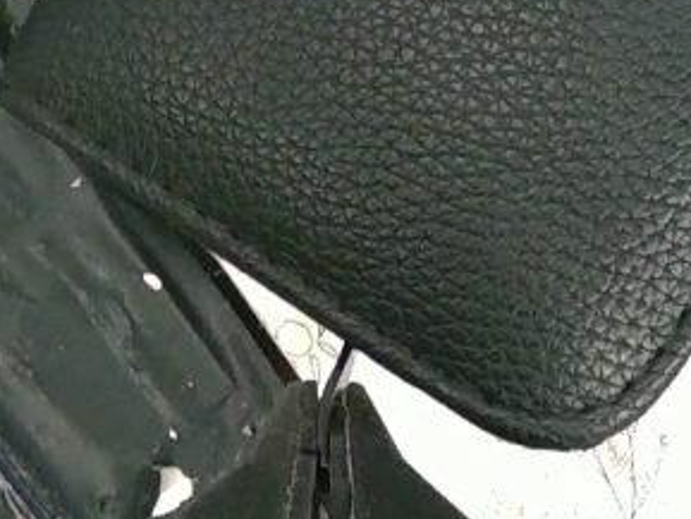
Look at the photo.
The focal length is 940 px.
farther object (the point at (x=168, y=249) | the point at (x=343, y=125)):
the point at (x=168, y=249)
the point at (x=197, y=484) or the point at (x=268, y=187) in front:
the point at (x=268, y=187)
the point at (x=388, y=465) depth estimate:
4.2 inches
